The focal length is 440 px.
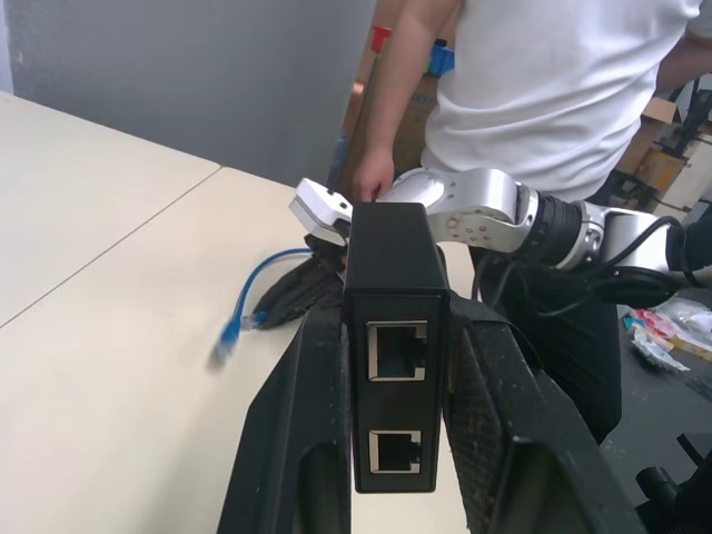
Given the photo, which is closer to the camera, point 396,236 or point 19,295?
point 396,236

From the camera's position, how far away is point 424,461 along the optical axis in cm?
9.0

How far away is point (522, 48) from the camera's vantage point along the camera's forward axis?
0.689 metres

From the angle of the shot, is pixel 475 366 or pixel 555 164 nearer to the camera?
pixel 475 366

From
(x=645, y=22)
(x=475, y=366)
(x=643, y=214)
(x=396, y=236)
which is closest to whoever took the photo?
(x=475, y=366)

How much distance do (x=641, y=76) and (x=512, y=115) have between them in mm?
199

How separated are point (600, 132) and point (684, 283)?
480 millimetres

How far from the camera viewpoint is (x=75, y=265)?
41.6cm

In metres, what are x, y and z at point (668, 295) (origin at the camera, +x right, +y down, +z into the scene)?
(0.252, 0.023, 0.354)

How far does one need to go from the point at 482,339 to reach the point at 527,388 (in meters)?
0.011

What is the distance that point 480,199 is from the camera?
0.358m

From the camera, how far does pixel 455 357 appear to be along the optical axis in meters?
0.078

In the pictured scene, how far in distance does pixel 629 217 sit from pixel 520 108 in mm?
435

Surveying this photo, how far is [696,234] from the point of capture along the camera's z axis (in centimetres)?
34.3

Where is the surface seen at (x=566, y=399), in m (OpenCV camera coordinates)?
(0.030, 0.019, 0.062)

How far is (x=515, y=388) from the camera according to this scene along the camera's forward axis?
63 mm

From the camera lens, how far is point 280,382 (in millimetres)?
70

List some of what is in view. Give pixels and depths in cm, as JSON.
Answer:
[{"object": "box", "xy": [394, 334], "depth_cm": 8.2}, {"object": "person", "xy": [535, 89], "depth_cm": 71.1}]
